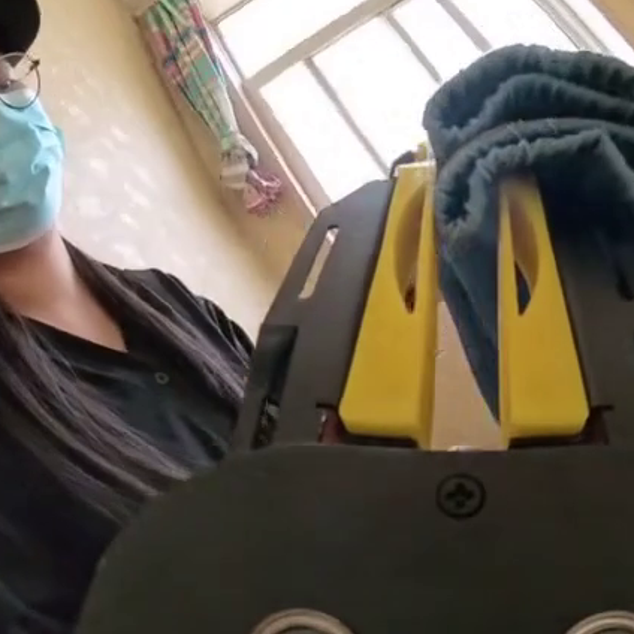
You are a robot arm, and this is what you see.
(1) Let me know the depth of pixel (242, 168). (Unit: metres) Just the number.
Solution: 1.60
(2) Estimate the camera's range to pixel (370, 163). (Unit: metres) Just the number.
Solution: 1.71
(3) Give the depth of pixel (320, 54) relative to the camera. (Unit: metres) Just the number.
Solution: 1.72
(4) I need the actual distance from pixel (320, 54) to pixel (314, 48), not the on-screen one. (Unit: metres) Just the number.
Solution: 0.04
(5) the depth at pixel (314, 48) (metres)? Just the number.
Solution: 1.70
